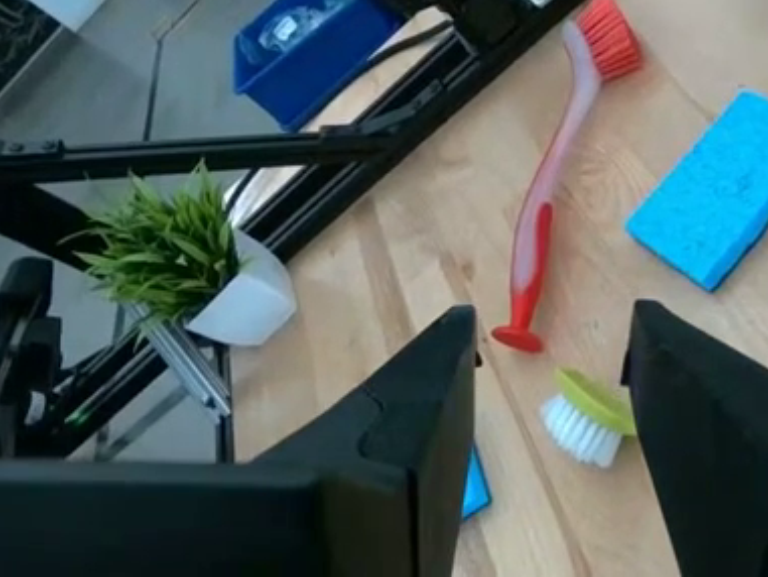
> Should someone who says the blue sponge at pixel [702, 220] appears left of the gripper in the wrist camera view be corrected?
yes
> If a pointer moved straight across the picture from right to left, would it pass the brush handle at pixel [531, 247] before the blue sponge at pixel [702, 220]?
no
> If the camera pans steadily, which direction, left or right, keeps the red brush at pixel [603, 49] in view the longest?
right
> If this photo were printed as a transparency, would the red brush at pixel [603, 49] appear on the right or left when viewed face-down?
left
